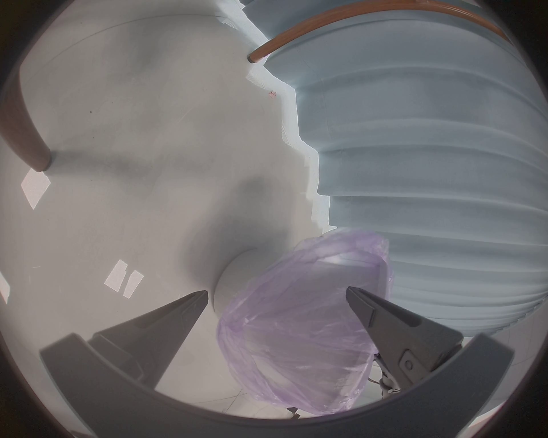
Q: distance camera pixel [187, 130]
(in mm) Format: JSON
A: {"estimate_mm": 174}
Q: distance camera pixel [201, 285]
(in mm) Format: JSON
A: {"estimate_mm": 220}
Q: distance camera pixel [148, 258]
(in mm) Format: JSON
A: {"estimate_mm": 152}
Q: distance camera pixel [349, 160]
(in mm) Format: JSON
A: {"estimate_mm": 412}
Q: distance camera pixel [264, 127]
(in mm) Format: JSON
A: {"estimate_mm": 297}
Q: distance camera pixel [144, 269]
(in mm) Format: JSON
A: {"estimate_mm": 146}
